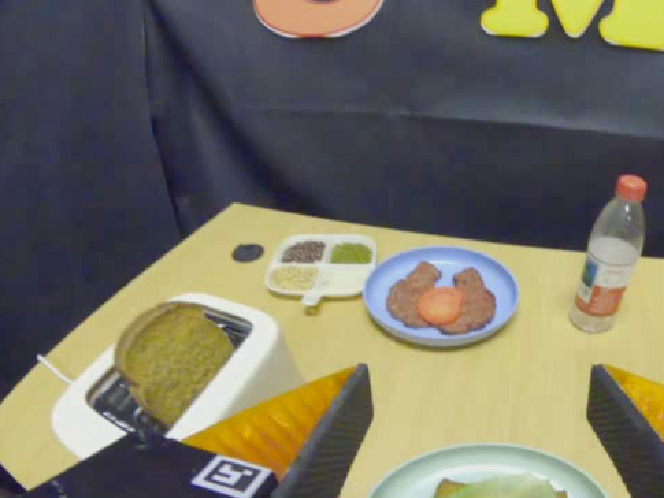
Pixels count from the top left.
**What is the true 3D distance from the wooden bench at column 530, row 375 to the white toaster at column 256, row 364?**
roughly 31.2 cm

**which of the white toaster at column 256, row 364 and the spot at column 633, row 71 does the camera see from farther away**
The farther one is the spot at column 633, row 71.

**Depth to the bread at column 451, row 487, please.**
Maybe 32.3 cm.

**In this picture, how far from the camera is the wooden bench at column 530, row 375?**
It's about 44.7 cm away.

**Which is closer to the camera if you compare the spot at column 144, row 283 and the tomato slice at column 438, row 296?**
That would be the tomato slice at column 438, row 296.

